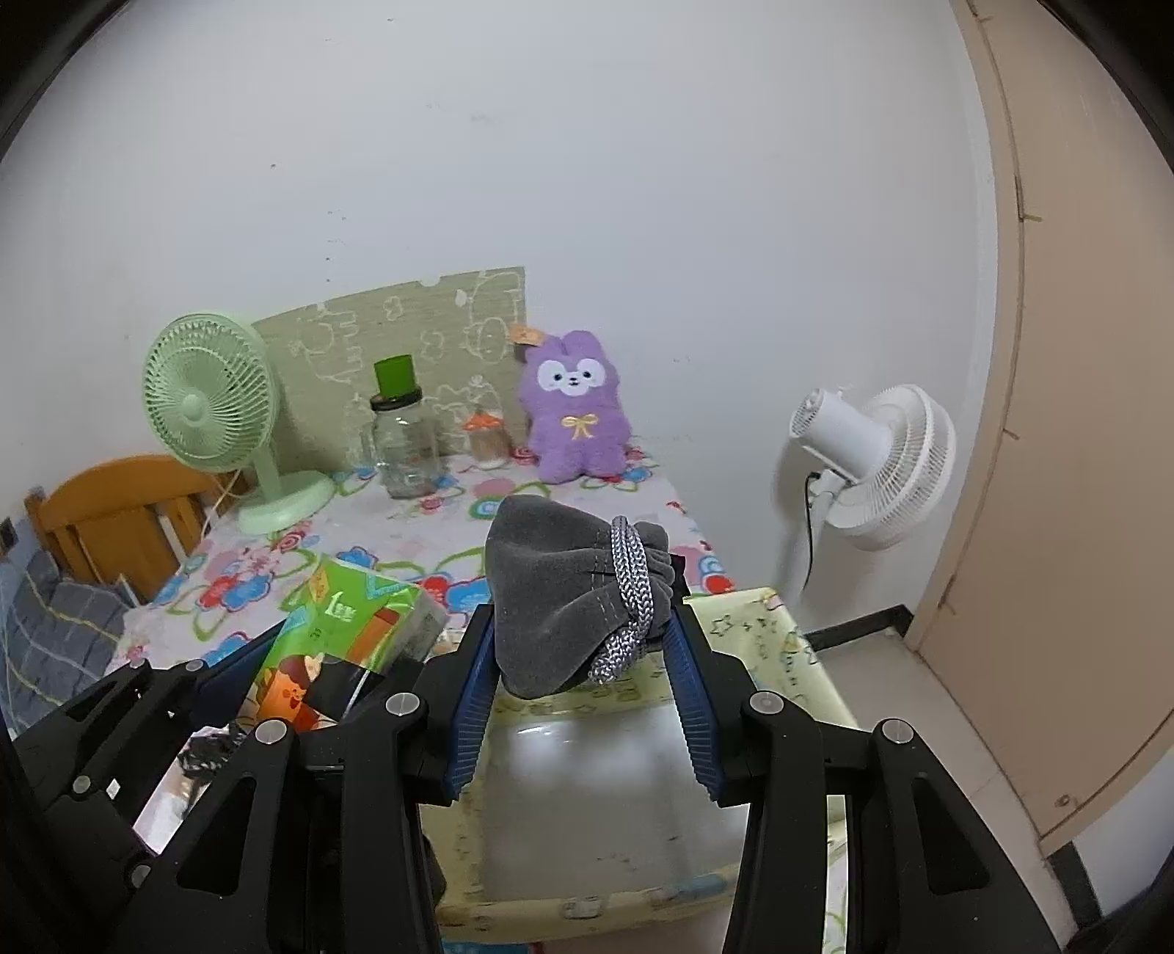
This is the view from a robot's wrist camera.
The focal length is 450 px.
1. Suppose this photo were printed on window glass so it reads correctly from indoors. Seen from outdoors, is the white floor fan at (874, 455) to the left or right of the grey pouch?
Left
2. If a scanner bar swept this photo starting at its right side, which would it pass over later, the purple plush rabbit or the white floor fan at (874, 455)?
The purple plush rabbit
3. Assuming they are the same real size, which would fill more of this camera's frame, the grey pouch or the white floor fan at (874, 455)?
The grey pouch
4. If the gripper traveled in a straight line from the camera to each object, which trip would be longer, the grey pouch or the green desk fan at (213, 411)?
The green desk fan
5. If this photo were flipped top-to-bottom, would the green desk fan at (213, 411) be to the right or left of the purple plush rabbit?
Left
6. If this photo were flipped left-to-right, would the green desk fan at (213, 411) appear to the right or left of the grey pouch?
Right
